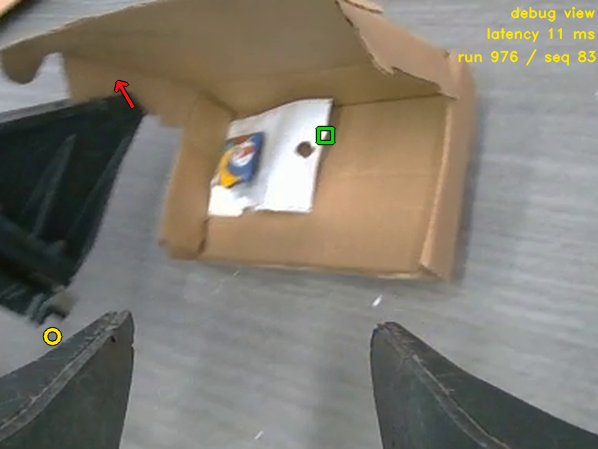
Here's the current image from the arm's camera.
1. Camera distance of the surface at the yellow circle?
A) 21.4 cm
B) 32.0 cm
B) 32.0 cm
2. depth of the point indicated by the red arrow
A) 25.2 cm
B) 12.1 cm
A) 25.2 cm
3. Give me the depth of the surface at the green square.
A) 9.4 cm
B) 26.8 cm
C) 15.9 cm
B) 26.8 cm
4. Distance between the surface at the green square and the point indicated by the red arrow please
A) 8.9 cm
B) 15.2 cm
A) 8.9 cm
